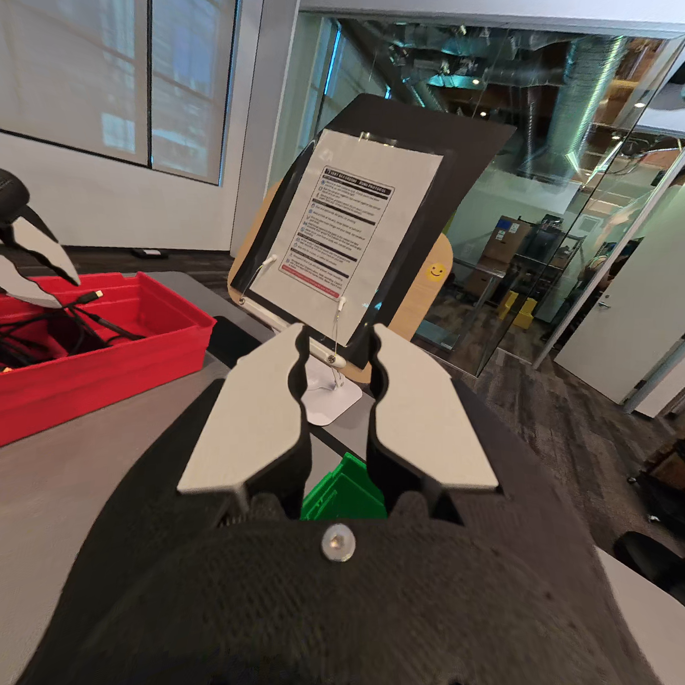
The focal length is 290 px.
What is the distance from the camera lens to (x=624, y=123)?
2661 millimetres

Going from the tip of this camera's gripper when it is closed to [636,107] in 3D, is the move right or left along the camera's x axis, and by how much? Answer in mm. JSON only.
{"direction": "right", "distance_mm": 2463}

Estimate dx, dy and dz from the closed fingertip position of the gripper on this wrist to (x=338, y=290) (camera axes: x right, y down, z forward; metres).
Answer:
(-0.004, -0.071, 0.284)

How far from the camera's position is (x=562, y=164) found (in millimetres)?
4738

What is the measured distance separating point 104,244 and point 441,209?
10.429 ft

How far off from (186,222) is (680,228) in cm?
510.5

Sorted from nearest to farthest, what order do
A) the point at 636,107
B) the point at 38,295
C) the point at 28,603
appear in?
1. the point at 28,603
2. the point at 38,295
3. the point at 636,107

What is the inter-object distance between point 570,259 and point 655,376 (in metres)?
2.411

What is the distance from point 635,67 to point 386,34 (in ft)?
7.756

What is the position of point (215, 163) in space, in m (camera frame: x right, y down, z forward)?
(-1.344, -1.894, 3.037)

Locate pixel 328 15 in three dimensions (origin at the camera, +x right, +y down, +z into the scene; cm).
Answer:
(-12.4, -294.0, 258.4)

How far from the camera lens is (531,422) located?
2.241 m

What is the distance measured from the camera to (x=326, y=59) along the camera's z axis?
11.581ft

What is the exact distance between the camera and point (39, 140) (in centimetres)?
198.2

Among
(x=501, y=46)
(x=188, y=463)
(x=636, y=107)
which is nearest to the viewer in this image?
(x=188, y=463)

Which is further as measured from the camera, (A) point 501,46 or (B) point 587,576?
(A) point 501,46

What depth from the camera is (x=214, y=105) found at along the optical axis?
2780 mm

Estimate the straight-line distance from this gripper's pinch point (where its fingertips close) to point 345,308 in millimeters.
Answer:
281

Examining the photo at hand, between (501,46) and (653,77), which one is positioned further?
(501,46)

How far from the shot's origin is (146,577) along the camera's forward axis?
4.6 centimetres

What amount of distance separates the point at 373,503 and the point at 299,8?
155.55 inches

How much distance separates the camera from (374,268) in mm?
409

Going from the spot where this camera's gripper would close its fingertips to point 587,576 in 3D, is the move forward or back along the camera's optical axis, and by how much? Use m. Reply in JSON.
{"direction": "back", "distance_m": 0.096}

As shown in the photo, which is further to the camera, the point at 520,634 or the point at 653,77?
the point at 653,77

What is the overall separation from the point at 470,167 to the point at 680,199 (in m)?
4.415

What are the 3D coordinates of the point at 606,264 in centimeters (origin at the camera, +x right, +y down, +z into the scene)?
(265.9, -78.2, 289.7)

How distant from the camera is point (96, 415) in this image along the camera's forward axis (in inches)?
14.74
